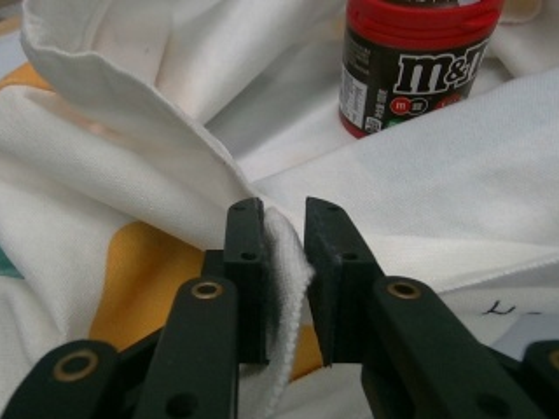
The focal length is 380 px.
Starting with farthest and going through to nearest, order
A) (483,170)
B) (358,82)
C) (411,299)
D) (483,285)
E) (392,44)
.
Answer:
(358,82), (392,44), (483,170), (483,285), (411,299)

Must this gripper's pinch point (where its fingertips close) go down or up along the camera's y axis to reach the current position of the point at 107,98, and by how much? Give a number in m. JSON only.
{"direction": "up", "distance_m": 0.043}

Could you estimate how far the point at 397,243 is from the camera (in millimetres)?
121

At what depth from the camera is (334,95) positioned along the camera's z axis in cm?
23.4

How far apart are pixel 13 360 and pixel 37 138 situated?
8.1 cm

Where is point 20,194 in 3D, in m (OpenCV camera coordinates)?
(-0.100, -0.006, 0.136)

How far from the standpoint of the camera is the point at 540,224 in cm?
11.3

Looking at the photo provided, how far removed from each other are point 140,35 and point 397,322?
0.18 metres

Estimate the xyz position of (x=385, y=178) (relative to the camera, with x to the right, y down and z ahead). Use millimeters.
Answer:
(37, -11, 140)

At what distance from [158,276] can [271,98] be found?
0.14m

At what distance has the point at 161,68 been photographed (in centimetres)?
19.1

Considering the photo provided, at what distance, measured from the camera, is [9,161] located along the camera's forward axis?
13.7 centimetres

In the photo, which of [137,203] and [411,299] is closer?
[411,299]

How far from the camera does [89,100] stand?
0.13 metres

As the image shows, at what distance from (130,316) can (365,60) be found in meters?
0.15

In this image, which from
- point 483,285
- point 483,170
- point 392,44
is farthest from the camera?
point 392,44

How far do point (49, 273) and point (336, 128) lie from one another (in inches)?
6.33

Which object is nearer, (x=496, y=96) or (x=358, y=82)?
(x=496, y=96)

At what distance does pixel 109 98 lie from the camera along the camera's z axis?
0.12 meters

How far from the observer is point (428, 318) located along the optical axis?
0.07 m

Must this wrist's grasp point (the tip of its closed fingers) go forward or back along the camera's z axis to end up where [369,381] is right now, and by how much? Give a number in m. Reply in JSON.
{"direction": "back", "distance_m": 0.040}

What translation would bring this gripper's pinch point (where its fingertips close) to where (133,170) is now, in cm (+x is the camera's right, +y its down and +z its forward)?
(-5.0, -2.0, 1.4)

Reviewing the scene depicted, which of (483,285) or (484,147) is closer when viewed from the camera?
(483,285)

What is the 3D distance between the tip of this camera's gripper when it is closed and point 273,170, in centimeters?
8.9

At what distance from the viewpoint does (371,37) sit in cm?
16.4

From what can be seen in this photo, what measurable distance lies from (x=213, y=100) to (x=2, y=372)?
0.471ft

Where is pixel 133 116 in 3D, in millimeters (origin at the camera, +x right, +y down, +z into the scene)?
(-48, -31, 119)
